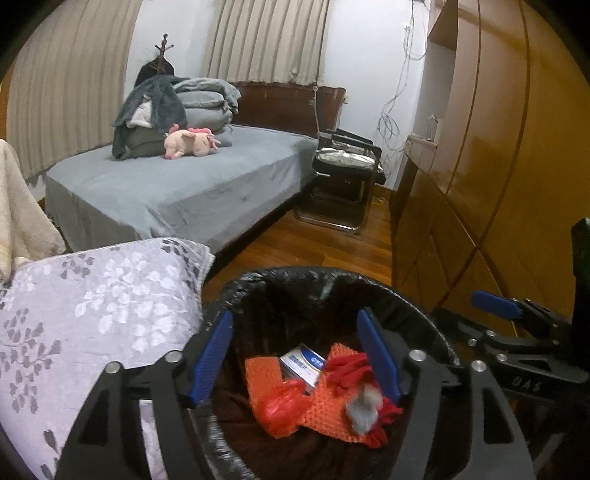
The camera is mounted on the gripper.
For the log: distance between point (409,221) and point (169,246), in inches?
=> roughly 47.8in
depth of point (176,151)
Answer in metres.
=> roughly 0.986m
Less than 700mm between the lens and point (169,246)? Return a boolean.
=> true
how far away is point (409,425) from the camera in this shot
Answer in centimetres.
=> roughly 4.6cm
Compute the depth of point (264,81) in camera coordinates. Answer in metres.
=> roughly 1.923m
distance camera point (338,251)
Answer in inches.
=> roughly 53.1in
